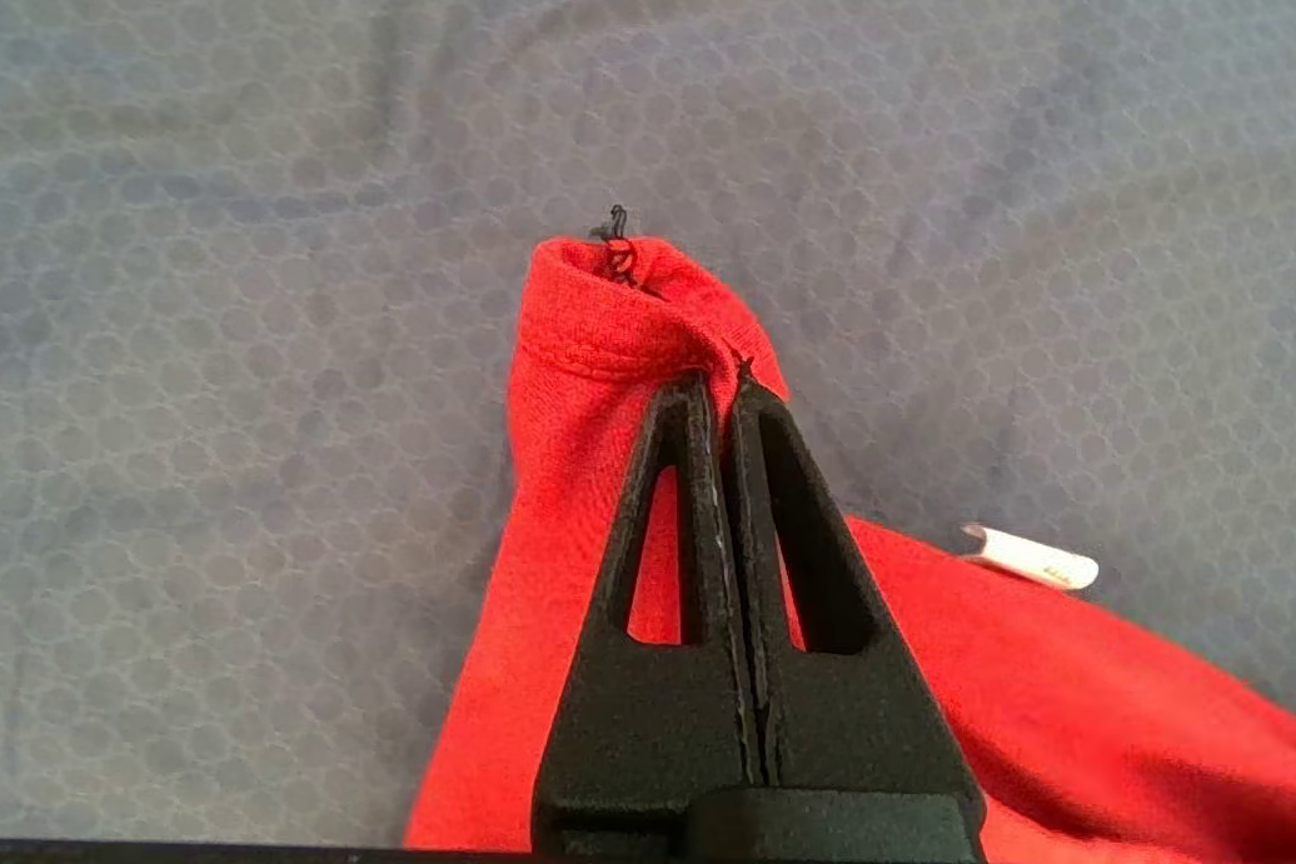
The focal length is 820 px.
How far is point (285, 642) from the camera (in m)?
0.162
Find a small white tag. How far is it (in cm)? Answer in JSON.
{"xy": [1031, 563], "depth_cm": 17.7}
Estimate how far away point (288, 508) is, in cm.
16.4
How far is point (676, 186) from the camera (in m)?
0.177
